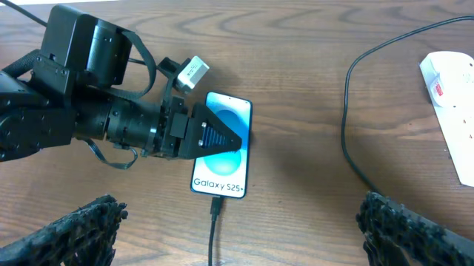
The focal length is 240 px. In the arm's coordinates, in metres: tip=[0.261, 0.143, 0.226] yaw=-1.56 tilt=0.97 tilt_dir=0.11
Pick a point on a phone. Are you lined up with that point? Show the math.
Phone: at (221, 169)
Going straight down, the gripper lands at: (261, 255)
Error right in the image ≈ -0.051 m
Error up in the image ≈ 0.109 m
Image right, in the arm's axes = (cos(yaw), sin(yaw)) = (cos(-1.56), sin(-1.56)) = (0.011, -1.000)
Image up, in the arm's axes = (-sin(yaw), cos(yaw)) = (1.000, 0.011)
Move = error right · image right + error up · image up = -0.051 · (0.011, -1.000) + 0.109 · (1.000, 0.011) = (0.108, 0.052) m
Goal = tip + move = (0.261, 0.143) + (0.108, 0.052) = (0.369, 0.195) m
Length of the move = √(0.108² + 0.052²) = 0.120 m
Lined up (within 0.02 m)? 0.120 ≥ 0.02, so no
